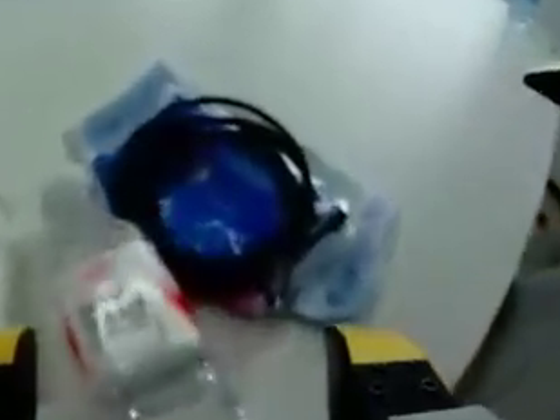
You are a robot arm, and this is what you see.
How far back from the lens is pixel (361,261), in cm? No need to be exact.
about 23 centimeters
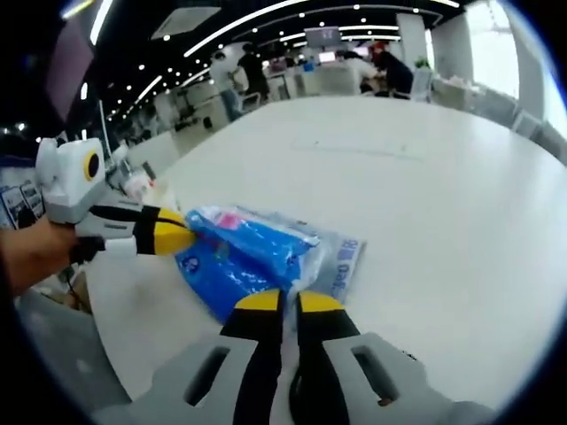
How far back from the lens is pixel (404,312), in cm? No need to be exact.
about 13 centimeters
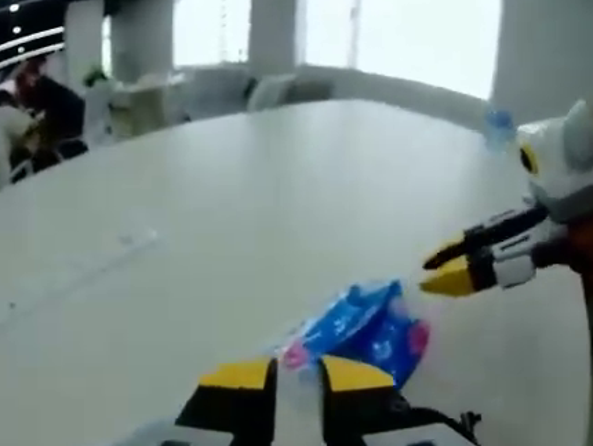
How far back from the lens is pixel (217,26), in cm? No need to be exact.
about 287 centimeters
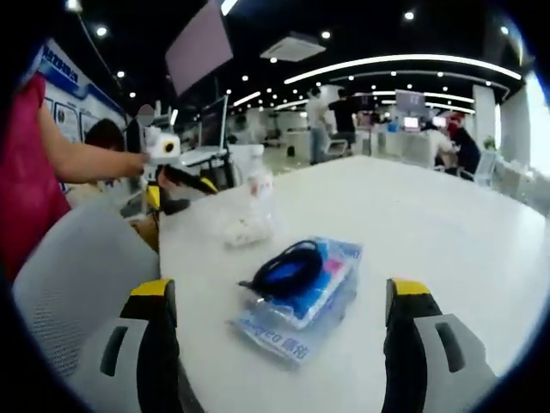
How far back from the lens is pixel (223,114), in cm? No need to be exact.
about 68 centimeters
